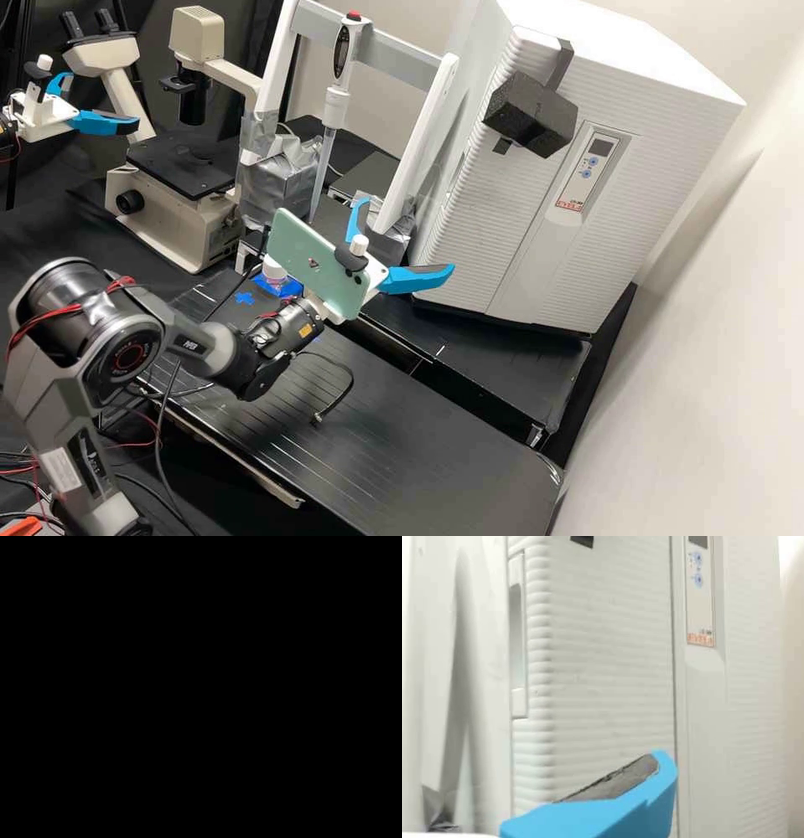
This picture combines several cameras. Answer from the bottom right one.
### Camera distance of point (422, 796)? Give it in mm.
285

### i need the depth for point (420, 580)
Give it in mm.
306

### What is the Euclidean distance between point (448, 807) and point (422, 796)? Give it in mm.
46

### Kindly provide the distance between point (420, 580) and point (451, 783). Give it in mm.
164

